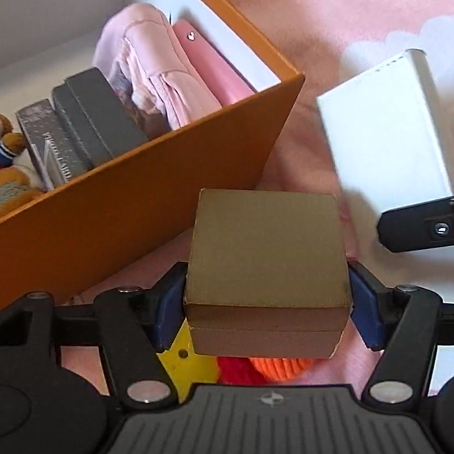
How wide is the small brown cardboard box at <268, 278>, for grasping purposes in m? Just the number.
0.053
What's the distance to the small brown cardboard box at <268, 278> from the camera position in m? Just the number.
0.133
